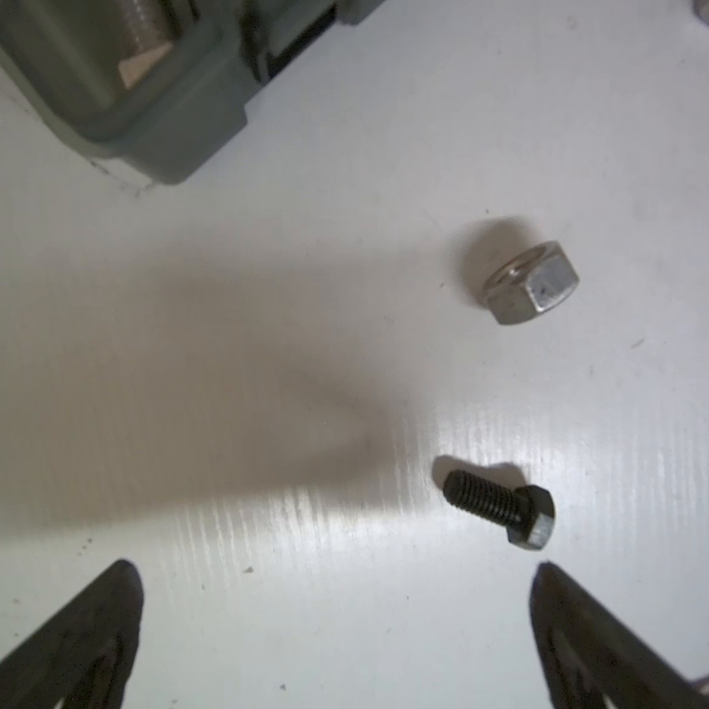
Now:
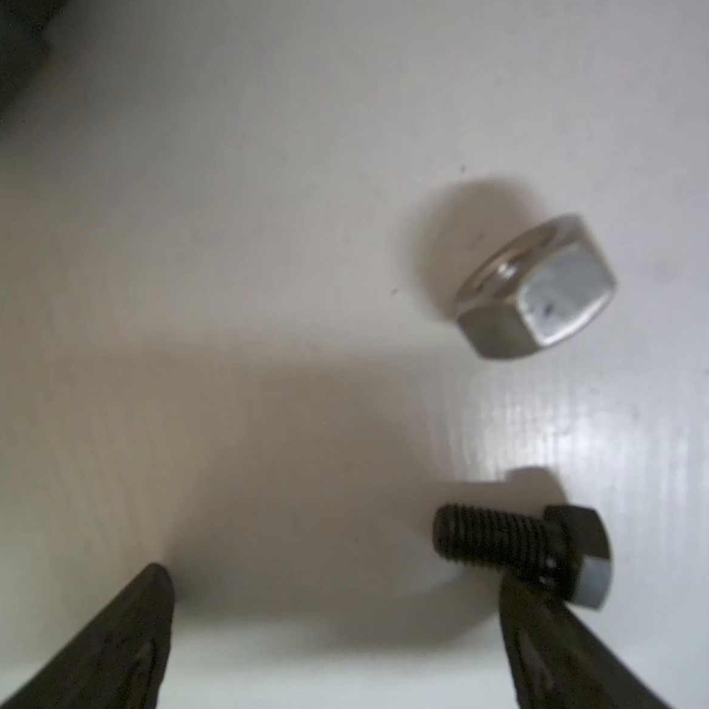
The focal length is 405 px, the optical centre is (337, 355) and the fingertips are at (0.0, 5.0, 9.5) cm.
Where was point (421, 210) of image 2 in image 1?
[460, 235]
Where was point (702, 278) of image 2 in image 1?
[630, 280]
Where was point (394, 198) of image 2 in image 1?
[444, 226]
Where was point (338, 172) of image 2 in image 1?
[411, 209]
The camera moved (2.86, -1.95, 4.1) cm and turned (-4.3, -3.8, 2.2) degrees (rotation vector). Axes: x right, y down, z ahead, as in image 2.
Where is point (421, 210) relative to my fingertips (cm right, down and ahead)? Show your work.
In image 1: (460, 235)
Lens distortion: small
Without the rotation = (460, 235) rotated by (4.3, 3.8, -2.2) degrees = (488, 192)
Shift in x = 488 − 421 = 67 px
Pixels from centre = 488 − 337 = 151 px
Depth = (focal length × move right − pixels from centre × move ahead) ÷ shift = (405 × 2.86 − 151 × 4.1) ÷ 67 = (1158.3 − 619.1) ÷ 67 = 539.2 ÷ 67 = 8.0 cm
Right of the camera ≈ 1.7 cm
Down from the camera ≈ -2.7 cm
From the fingertips = (right, down, depth) − fingertips = (1.7, -2.7, 8.0) − (0.0, 5.0, 9.5) = (1.7, -7.7, -1.5) cm
Between the fingers? no
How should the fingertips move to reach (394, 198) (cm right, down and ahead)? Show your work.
In image 1: (444, 226)
Lens distortion: small
Without the rotation = (444, 226) rotated by (4.3, 3.8, -2.2) degrees = (471, 184)
Shift in x = 471 − 394 = 77 px
Pixels from centre = 471 − 337 = 134 px
Depth = (focal length × move right − pixels from centre × move ahead) ÷ shift = (405 × 2.86 − 134 × 4.1) ÷ 77 = (1158.3 − 549.4) ÷ 77 = 608.9 ÷ 77 = 7.9 cm
Right of the camera ≈ 1.1 cm
Down from the camera ≈ -2.9 cm
From the fingertips = (right, down, depth) − fingertips = (1.1, -2.9, 7.9) − (0.0, 5.0, 9.5) = (1.1, -7.9, -1.6) cm
Between the fingers? no
